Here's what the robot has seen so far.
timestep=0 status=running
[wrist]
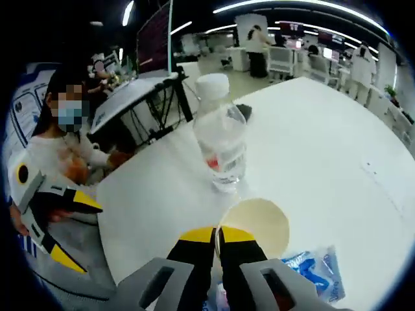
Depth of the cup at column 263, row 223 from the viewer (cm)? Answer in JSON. {"answer_cm": 10.8}
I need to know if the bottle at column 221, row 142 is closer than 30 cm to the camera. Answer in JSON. {"answer": true}
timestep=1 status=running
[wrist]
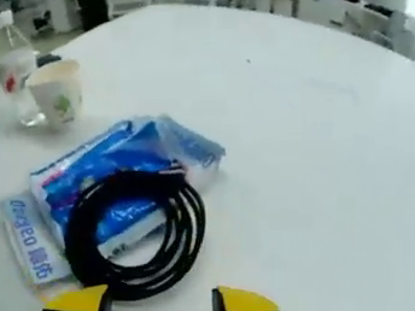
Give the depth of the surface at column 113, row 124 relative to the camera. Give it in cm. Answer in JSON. {"answer_cm": 32.0}
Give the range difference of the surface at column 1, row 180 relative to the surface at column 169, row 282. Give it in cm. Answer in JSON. {"answer_cm": 7.2}
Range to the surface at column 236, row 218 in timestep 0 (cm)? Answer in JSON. {"answer_cm": 11.0}
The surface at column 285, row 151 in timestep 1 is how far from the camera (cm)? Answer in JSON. {"answer_cm": 29.7}
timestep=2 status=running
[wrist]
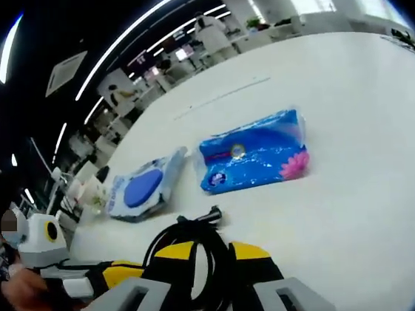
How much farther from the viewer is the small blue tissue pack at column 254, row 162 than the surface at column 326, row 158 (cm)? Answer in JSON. {"answer_cm": 4.6}
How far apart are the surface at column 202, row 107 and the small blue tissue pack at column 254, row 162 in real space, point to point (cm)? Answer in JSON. {"answer_cm": 27.3}
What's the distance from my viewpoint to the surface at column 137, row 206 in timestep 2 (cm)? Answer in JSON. {"answer_cm": 24.0}
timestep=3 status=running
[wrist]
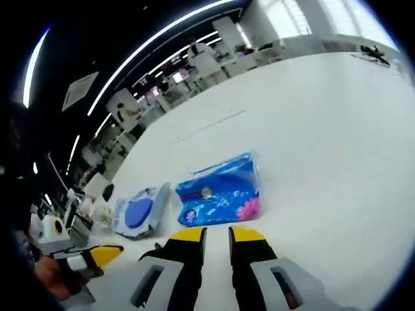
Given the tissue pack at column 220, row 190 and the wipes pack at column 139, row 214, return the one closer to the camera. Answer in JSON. {"answer": "tissue pack"}
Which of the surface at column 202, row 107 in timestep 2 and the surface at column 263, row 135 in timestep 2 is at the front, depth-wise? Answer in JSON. {"answer": "surface at column 263, row 135 in timestep 2"}
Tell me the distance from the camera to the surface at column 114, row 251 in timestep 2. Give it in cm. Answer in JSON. {"answer_cm": 20.2}
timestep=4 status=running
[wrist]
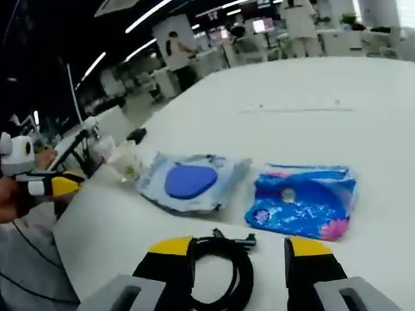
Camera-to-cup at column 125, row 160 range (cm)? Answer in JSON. {"answer_cm": 34.9}
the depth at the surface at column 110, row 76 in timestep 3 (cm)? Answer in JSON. {"answer_cm": 256.3}
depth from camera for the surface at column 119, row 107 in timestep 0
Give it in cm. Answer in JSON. {"answer_cm": 26.1}
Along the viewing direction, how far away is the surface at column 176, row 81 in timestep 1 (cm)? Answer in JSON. {"answer_cm": 41.1}
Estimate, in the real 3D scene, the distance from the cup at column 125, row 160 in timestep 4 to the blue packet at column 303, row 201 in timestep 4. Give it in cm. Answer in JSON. {"answer_cm": 32.8}
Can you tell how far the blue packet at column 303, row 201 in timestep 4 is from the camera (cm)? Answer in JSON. {"answer_cm": 19.1}
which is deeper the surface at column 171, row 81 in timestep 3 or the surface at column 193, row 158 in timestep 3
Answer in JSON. {"answer": "surface at column 171, row 81 in timestep 3"}
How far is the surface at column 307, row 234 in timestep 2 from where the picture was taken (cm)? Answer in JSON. {"answer_cm": 9.6}
